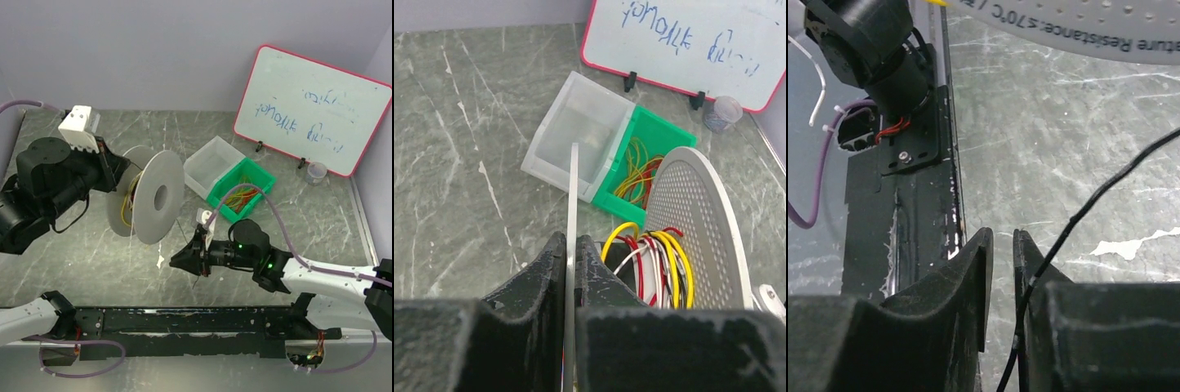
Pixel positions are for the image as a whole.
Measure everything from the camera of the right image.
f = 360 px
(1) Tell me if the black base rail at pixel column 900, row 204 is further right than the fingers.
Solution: no
